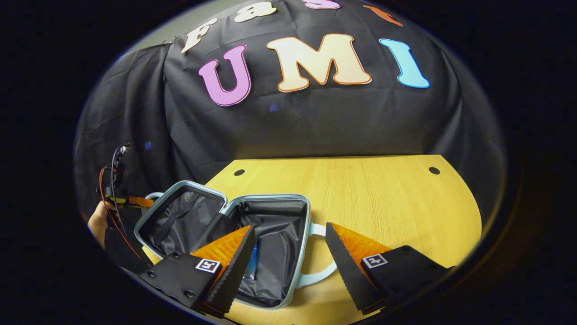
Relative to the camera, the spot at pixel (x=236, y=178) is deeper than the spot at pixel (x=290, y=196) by 11in.
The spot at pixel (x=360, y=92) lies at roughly 18in from the camera.
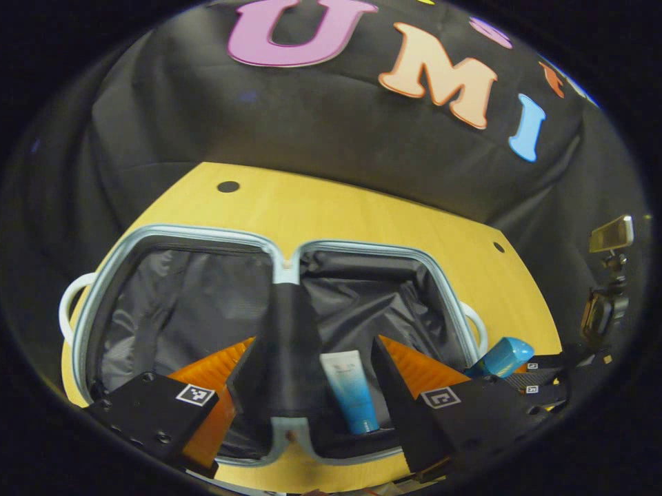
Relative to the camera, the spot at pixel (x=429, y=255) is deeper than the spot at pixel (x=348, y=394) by 5in.
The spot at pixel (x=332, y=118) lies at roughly 17in from the camera.
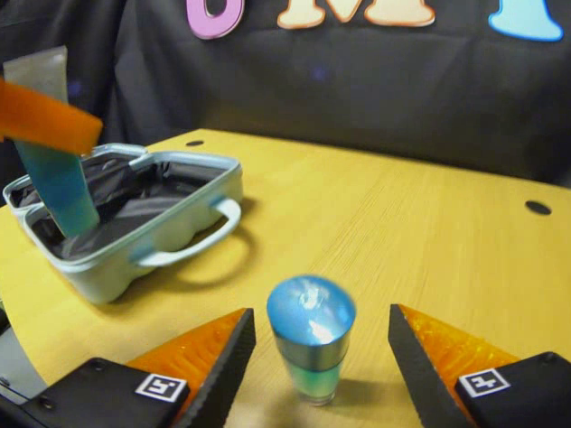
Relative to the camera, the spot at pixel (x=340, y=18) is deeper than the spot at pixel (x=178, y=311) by 9in.
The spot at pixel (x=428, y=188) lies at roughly 20in from the camera.
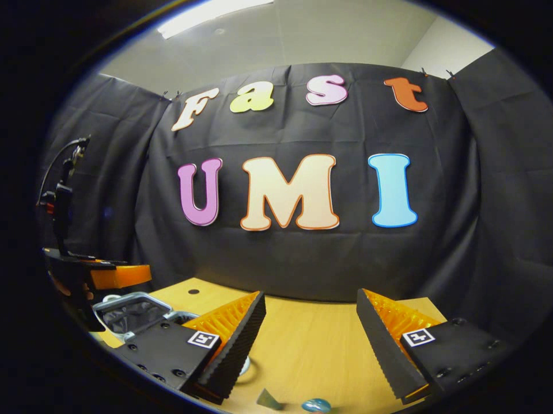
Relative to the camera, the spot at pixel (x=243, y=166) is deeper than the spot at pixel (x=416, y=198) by 8in.
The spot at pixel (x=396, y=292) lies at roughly 22in from the camera.
